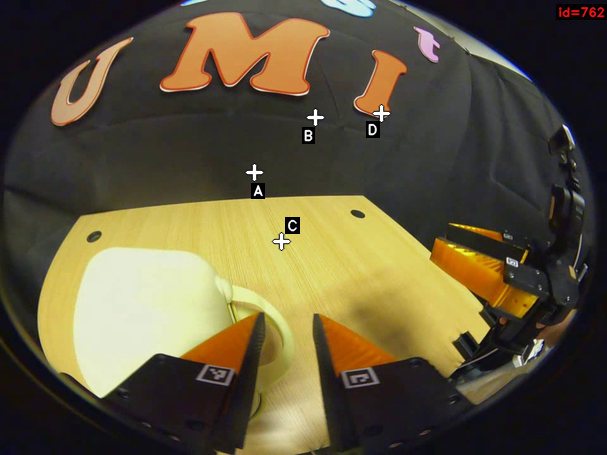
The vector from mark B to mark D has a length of 9.5 inches.
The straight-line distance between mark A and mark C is 9.7 inches.
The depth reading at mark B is 19.2 inches.
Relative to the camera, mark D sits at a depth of 20.9 inches.
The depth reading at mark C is 20.5 inches.
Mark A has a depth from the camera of 22.1 inches.
